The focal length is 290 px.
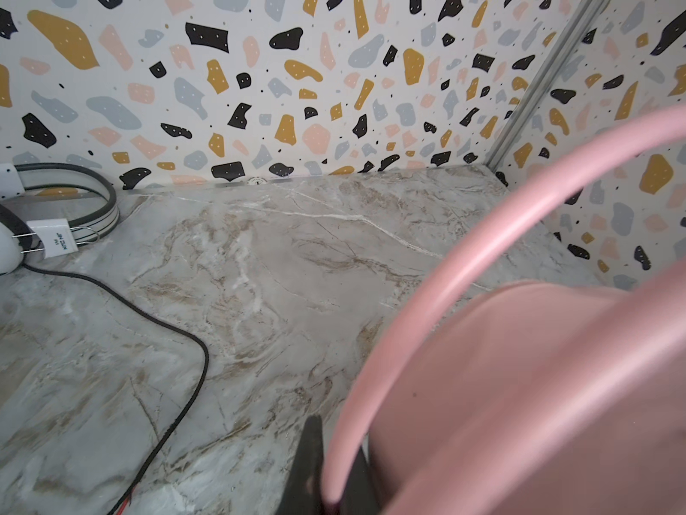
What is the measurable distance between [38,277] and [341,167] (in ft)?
1.700

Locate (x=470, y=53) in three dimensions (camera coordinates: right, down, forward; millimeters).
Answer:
(238, -355, 566)

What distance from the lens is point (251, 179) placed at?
56.2 cm

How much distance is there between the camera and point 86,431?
0.870 ft

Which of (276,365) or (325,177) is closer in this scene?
(276,365)

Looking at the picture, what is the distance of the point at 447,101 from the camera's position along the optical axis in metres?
0.623

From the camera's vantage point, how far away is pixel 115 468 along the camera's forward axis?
9.99 inches

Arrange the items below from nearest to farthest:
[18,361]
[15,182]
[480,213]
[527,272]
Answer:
1. [18,361]
2. [15,182]
3. [527,272]
4. [480,213]

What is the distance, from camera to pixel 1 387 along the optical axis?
271 mm

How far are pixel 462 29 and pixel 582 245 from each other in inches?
19.04

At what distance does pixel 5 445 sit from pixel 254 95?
1.606 feet

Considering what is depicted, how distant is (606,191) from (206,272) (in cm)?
76.4

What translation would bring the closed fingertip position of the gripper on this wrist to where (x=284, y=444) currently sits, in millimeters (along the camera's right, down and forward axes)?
(-59, 129, 202)

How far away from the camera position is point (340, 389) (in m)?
0.341

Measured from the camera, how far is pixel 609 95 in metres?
0.582

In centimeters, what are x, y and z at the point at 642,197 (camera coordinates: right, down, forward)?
(55.4, -10.3, 55.8)

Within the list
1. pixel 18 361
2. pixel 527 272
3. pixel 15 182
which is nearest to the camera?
pixel 18 361

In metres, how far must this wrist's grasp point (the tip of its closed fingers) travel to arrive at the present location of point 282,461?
0.246

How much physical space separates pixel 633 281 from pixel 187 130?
86.0cm

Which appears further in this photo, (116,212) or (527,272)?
(527,272)

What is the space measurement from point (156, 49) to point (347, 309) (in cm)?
41.2

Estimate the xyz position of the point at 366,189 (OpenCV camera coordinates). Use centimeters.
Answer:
(4.6, -12.6, 59.5)

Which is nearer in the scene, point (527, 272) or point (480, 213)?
point (527, 272)

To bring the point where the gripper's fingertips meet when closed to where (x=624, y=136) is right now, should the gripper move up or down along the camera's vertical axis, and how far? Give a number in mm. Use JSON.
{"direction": "up", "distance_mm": 73}

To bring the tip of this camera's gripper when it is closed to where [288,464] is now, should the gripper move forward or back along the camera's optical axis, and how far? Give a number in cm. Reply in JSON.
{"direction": "forward", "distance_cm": 19.2}

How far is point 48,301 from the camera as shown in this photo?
0.331 m

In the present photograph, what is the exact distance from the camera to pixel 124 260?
384mm
